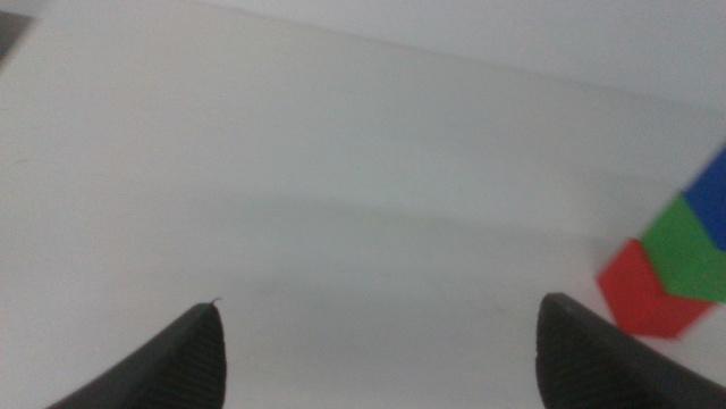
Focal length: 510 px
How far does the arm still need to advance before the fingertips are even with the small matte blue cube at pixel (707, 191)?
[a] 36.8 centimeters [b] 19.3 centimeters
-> b
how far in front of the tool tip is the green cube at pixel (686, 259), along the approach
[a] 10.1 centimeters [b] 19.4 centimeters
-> b
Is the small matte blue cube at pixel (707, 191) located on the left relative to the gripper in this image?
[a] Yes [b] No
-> b
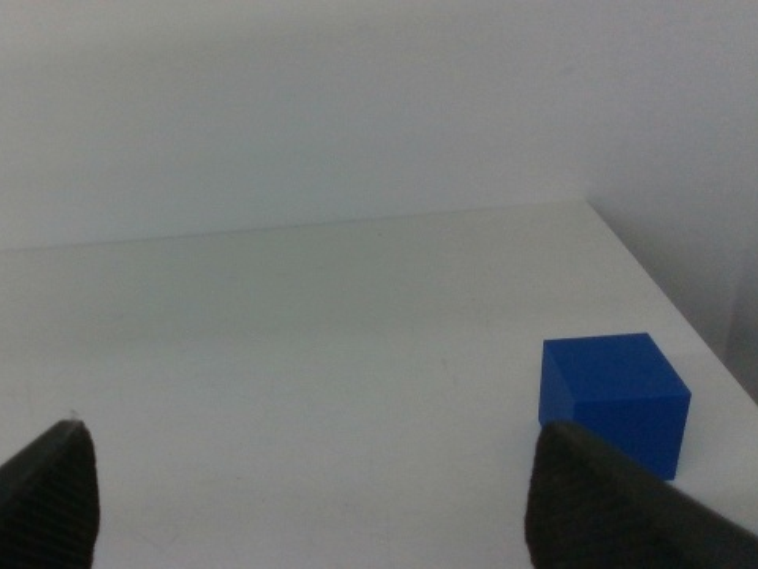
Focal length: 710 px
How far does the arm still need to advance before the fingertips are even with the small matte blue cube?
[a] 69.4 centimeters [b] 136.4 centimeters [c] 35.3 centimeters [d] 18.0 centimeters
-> d
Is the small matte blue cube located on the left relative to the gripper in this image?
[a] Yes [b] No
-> b
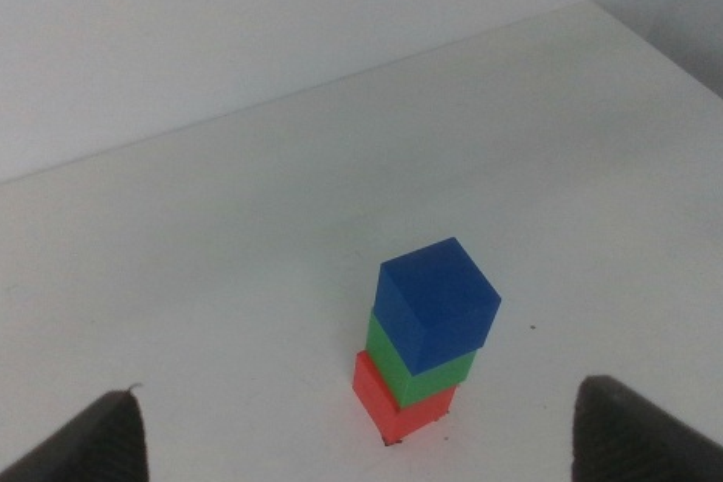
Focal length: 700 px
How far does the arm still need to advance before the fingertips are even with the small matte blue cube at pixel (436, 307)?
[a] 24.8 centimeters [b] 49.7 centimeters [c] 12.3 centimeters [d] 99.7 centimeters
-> a
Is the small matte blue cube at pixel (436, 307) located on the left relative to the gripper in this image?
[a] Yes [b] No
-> b
